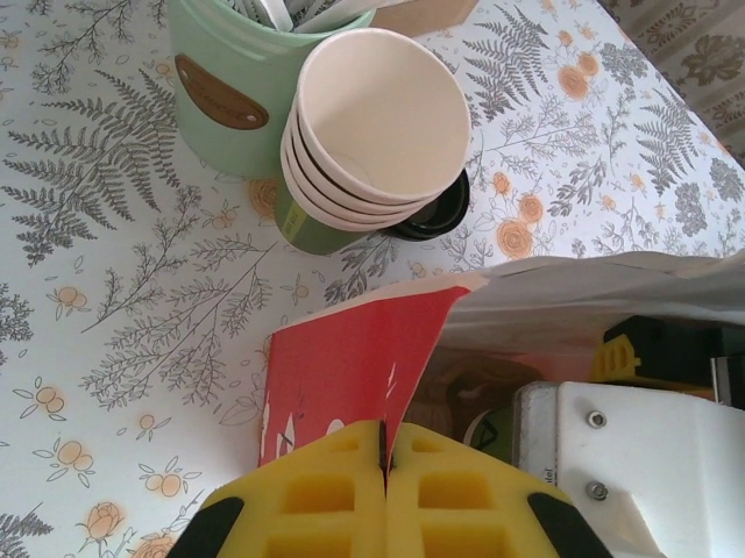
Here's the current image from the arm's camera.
### what sideways move puts the gripper in line with the mint-green jar in centimeters? No need to be exact.
Left by 7 centimetres

### Give the along-axis distance from the fingertip plane to the mint-green jar. I need it in centimeters. No need to be exact.
About 18 centimetres

### Is moving up or moving down in the wrist cam view what aims the gripper at the mint-green jar?
Up

